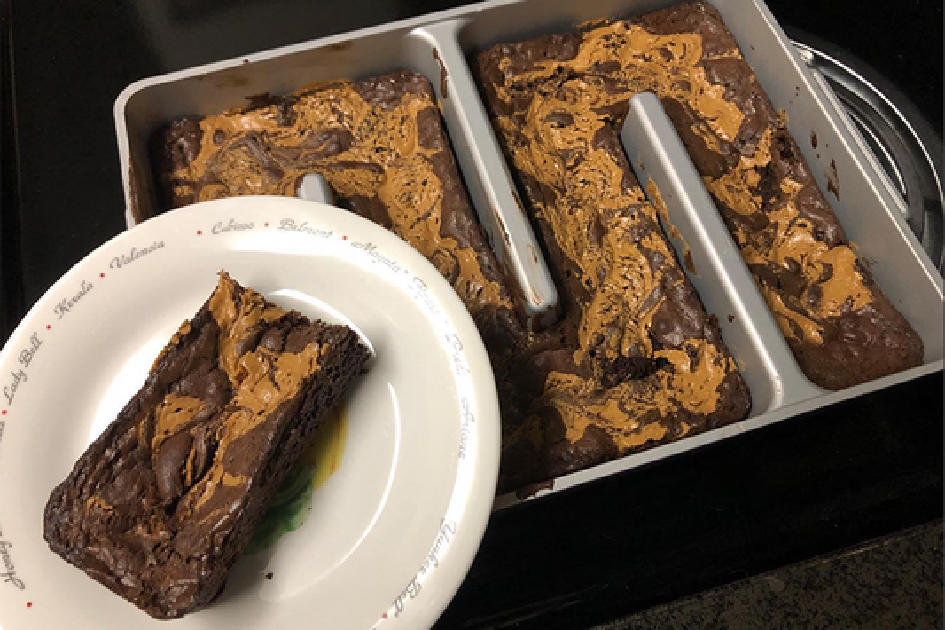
Is the brownie slice on plate's width bigger than 0.9 in? yes
Determine the length of the brownie slice on plate. 4.1 in
